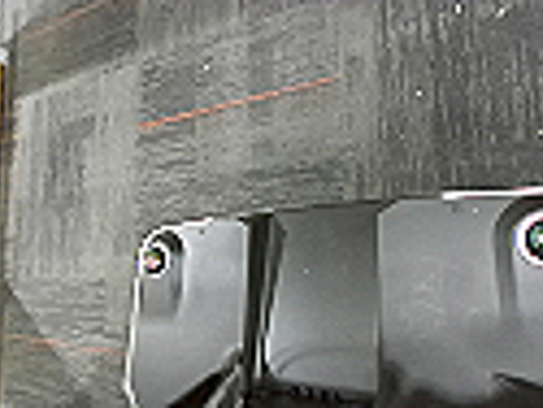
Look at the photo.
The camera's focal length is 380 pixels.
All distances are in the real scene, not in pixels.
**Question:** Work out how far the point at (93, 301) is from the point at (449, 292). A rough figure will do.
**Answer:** Around 104 cm, point to point.

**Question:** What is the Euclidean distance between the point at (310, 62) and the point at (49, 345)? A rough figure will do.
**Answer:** Just about 116 cm.

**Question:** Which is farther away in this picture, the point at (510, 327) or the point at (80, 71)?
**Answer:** That would be the point at (80, 71).

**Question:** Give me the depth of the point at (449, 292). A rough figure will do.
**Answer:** Estimated at 40 cm.

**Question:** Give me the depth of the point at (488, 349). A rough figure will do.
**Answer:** 37 cm from the camera.

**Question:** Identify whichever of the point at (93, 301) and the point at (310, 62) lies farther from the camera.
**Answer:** That would be the point at (93, 301).

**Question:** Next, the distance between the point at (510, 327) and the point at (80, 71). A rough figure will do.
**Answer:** Estimated: 136 cm.

